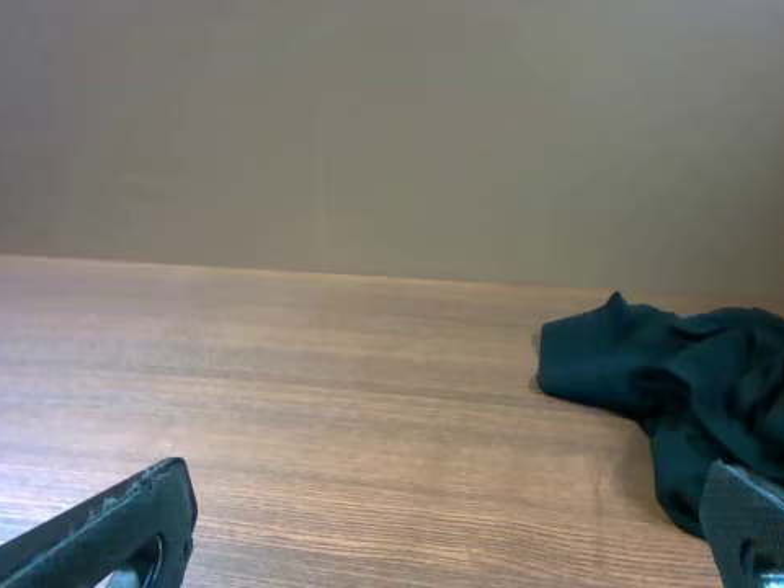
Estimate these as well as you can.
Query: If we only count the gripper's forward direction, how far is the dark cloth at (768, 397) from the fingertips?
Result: 216 millimetres
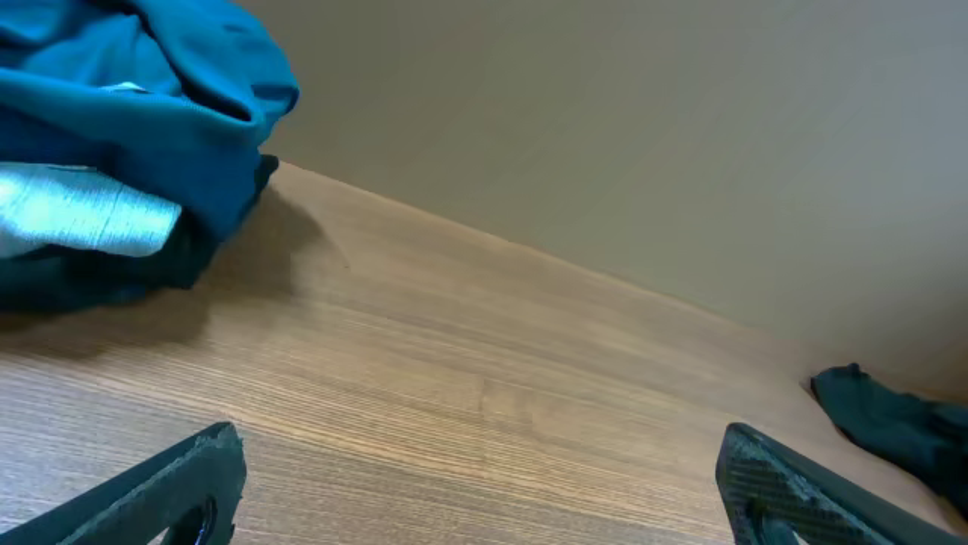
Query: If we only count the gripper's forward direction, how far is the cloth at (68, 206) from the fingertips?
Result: 176 millimetres
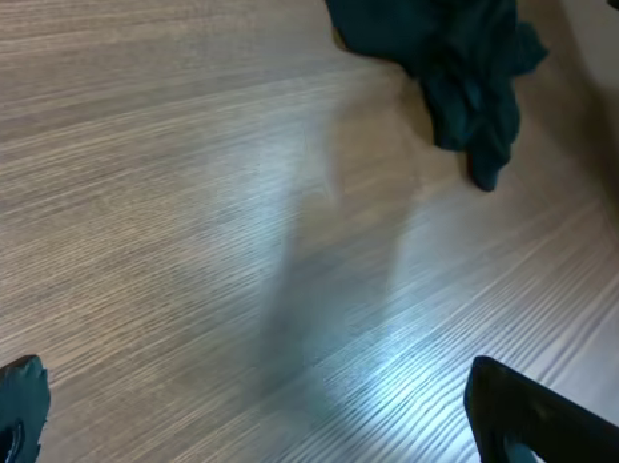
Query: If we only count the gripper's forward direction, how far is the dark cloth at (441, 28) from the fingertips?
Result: 400 millimetres
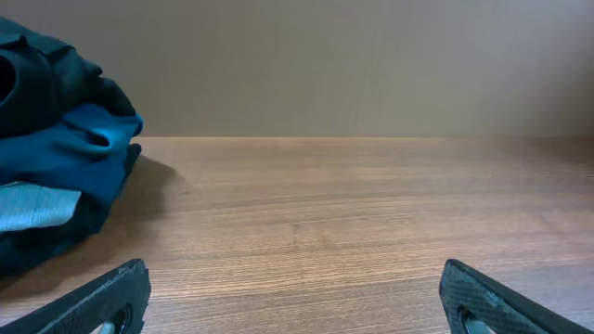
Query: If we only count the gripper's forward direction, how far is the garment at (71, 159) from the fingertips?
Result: 202 millimetres
